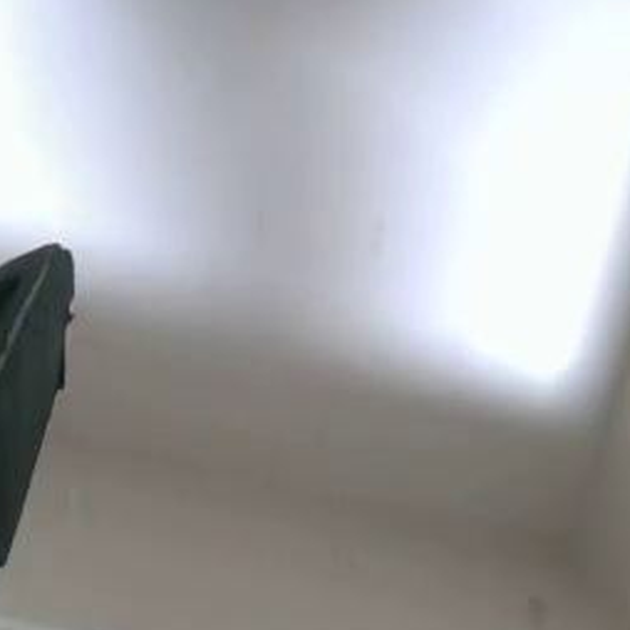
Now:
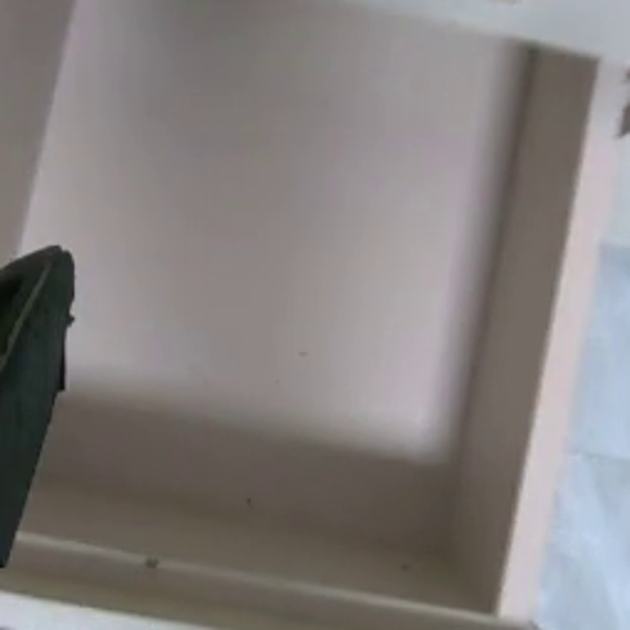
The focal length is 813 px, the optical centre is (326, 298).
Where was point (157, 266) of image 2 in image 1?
[129, 71]
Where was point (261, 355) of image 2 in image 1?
[296, 233]
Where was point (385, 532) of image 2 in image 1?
[470, 515]
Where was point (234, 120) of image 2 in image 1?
out of view
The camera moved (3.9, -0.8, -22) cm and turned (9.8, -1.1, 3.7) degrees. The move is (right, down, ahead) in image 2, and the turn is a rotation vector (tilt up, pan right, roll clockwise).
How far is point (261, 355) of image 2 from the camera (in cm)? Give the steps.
In image 1: (296, 233)
Lens distortion: small
Without the rotation = (296, 233) rotated by (-9.8, 1.1, -3.7) degrees = (312, 374)
Shift in x = 312 - 261 = 51 px
Pixels from centre = 312 - 326 = -14 px
Depth = (focal length * move right - pixels from centre * move ahead) / shift = (813 * 3.9 - (-14) * (-22)) / 51 = (3170.7 - 308) / 51 = 2862.7 / 51 = 56.1 cm
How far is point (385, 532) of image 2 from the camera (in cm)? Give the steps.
In image 1: (470, 515)
Lens distortion: small
Without the rotation = (470, 515) rotated by (-9.8, 1.1, -3.7) degrees = (515, 663)
Shift in y = 663 - 532 = 131 px
Pixels from centre = 663 - 298 = 365 px
Depth = (focal length * move down - pixels from centre * move ahead) / shift = (813 * (-0.8) - 365 * (-22)) / 131 = (-650.4 - (-8030)) / 131 = 7379.6 / 131 = 56.3 cm
